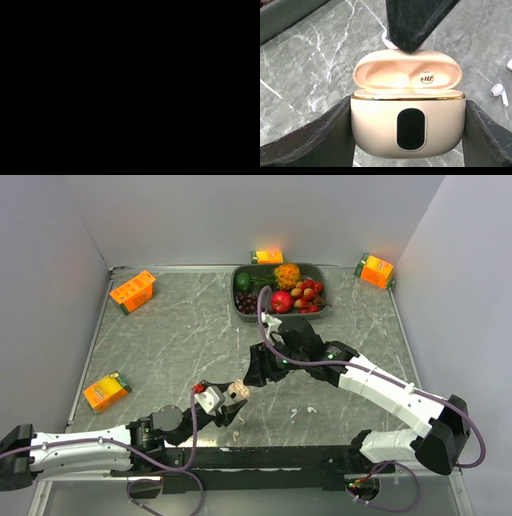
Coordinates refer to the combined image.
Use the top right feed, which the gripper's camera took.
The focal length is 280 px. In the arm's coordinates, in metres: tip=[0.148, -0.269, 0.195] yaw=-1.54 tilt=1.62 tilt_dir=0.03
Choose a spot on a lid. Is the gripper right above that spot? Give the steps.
Lid: pixel (407, 74)
Going straight down, the gripper lands at: (412, 105)
Gap right in the image ≈ -0.001 m
Gap up in the image ≈ 0.001 m
Image right, in the arm's axes = (cos(yaw), sin(yaw)) = (cos(-1.54), sin(-1.54)) = (0.031, -1.000)
Image up, in the arm's axes = (-sin(yaw), cos(yaw)) = (1.000, 0.031)
Move = gap right · image right + gap up · image up = -0.001 · (0.031, -1.000) + 0.001 · (1.000, 0.031) = (0.001, 0.001) m
Target = tip + move = (0.148, -0.269) + (0.001, 0.001) = (0.149, -0.268) m
Distance to move = √(0.001² + 0.001²) = 0.001 m
Lined up (within 0.02 m)? 0.001 < 0.02, so yes
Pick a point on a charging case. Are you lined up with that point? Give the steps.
Charging case: pixel (409, 135)
Going straight down, the gripper lands at: (412, 105)
Gap right in the image ≈ 0.000 m
Gap up in the image ≈ -0.026 m
Image right, in the arm's axes = (cos(yaw), sin(yaw)) = (cos(-1.54), sin(-1.54)) = (0.031, -1.000)
Image up, in the arm's axes = (-sin(yaw), cos(yaw)) = (1.000, 0.031)
Move = gap right · image right + gap up · image up = 0.000 · (0.031, -1.000) + (-0.026) · (1.000, 0.031) = (-0.026, -0.001) m
Target = tip + move = (0.148, -0.269) + (-0.026, -0.001) = (0.122, -0.270) m
Distance to move = √((-0.026)² + (-0.001)²) = 0.026 m
Lined up (within 0.02 m)? 0.026 ≥ 0.02, so no
